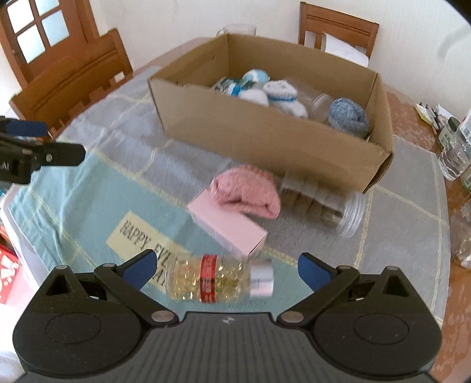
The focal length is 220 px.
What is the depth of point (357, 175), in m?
0.189
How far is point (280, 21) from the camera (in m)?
0.793
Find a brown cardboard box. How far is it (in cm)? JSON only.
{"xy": [247, 132], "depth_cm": 22.0}
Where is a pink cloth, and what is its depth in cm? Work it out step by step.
Position in the image: (244, 189)
Endpoints: (211, 182), (279, 195)
Span in the image = sqrt((279 - 211)^2 + (195 - 182)^2) = 69 px
Physical span ≈ 6.1 cm
Depth = focal length * physical span / span in the image = 220 * 6.1 / 69 = 19.4 cm
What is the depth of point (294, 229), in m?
0.229
